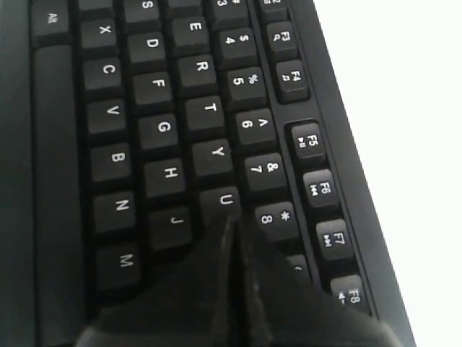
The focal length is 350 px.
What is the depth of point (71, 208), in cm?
13.0
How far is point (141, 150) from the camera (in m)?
0.137
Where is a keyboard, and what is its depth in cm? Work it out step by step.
Location: (183, 113)
Edge pixels: (33, 173), (360, 168)
Size in pixels = sqrt((360 - 33)^2 + (173 - 168)^2) = 327 px
Real size: about 12.5 cm
Depth = focal length * real size / size in pixels = 350 * 12.5 / 327 = 13.4 cm
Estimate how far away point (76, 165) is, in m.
0.135
